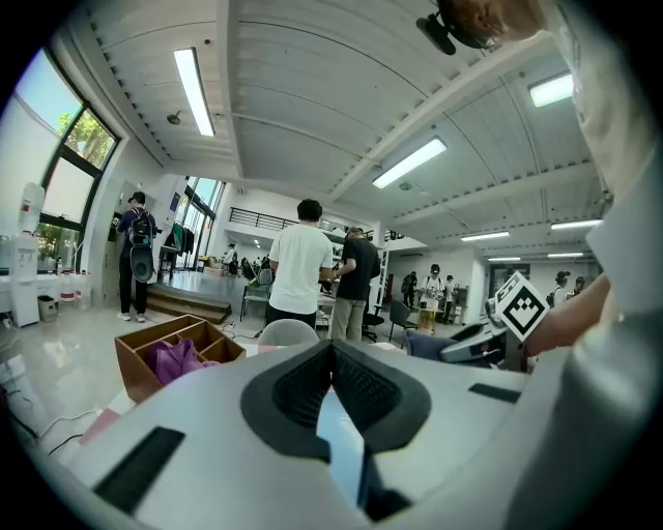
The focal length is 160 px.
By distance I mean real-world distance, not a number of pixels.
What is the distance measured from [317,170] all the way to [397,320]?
9.890 ft

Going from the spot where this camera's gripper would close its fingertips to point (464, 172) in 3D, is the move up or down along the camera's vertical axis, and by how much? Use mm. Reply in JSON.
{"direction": "up", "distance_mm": 1471}

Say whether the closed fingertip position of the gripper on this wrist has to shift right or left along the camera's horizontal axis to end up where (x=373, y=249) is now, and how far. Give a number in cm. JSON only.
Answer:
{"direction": "right", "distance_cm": 46.4}

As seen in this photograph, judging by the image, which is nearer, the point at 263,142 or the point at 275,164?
the point at 263,142

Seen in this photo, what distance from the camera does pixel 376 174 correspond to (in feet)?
8.024

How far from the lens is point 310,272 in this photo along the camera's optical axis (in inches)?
46.30

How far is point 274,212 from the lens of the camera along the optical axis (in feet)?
16.314

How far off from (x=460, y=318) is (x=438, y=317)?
2.800 feet

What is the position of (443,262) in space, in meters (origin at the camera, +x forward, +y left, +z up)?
(4.917, -4.069, 0.053)

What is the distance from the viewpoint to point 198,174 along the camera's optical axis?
231.8cm

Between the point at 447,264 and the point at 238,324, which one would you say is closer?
the point at 238,324

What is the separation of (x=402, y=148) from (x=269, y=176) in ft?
8.268

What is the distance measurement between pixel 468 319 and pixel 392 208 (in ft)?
15.108

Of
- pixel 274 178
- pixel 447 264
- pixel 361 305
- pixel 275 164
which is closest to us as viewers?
pixel 361 305

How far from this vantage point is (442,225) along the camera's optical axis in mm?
3685

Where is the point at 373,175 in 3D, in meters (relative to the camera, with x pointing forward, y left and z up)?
(2.486, -0.750, 1.560)

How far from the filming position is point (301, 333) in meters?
0.779

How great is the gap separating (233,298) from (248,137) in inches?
124.22

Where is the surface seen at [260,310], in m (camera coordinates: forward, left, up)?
(3.195, 1.543, -1.017)

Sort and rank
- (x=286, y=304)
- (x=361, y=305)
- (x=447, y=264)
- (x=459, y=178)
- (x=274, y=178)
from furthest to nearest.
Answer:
1. (x=447, y=264)
2. (x=274, y=178)
3. (x=459, y=178)
4. (x=361, y=305)
5. (x=286, y=304)

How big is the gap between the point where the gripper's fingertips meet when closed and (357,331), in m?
1.761

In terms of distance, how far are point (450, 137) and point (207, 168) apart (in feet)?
13.384

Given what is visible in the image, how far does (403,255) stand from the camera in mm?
5681

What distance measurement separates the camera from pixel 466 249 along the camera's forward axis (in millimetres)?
4550

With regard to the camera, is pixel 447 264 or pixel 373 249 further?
pixel 447 264

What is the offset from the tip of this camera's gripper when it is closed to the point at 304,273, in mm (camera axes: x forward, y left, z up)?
(1047, 208, -21)

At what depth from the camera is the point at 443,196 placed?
2.515 meters
